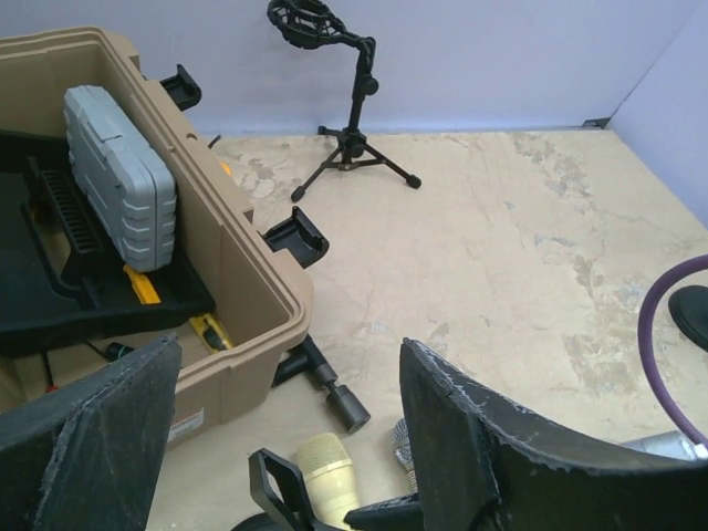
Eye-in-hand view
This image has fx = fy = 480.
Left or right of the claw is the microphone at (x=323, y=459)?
right
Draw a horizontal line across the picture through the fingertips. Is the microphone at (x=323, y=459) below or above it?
Below
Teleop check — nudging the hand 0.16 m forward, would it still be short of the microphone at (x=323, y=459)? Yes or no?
No
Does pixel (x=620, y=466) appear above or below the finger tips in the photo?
Below
